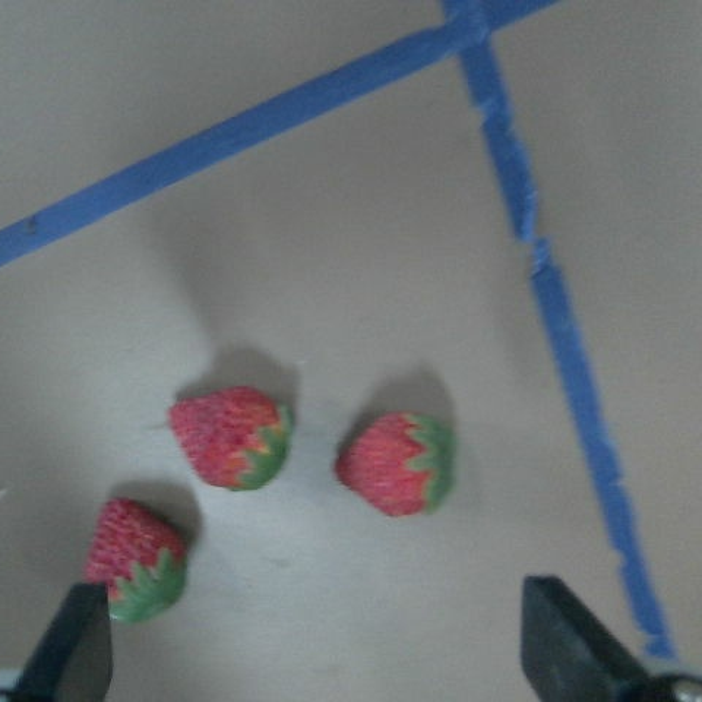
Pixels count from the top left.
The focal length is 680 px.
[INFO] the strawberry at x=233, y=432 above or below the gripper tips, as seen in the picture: above
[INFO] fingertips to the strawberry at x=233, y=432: left by 0.020 metres / up by 0.031 metres / forward by 0.039 metres
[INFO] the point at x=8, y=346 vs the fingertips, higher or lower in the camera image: higher
